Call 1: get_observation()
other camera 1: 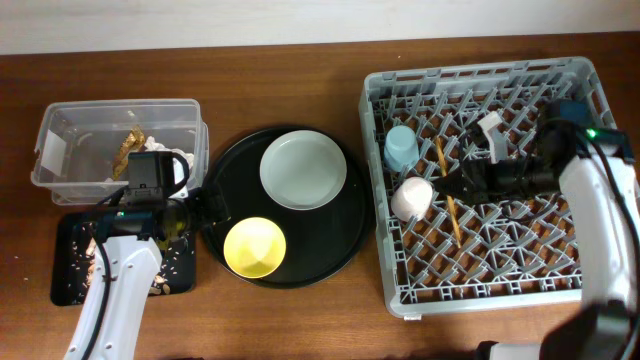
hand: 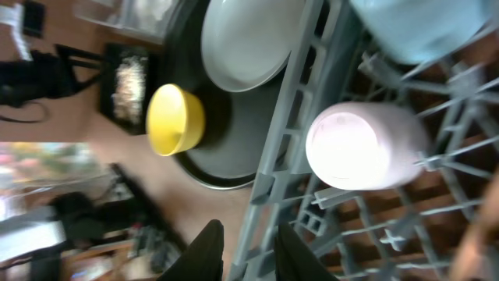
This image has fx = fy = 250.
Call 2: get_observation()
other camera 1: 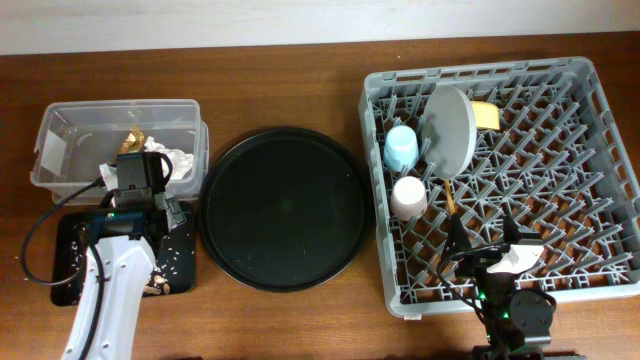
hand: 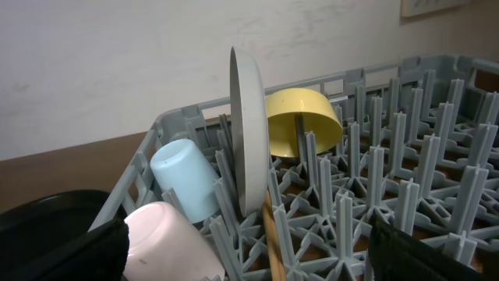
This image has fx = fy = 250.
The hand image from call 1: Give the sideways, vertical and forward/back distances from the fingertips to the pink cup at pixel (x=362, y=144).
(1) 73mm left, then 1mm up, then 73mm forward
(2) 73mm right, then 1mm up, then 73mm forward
(2)
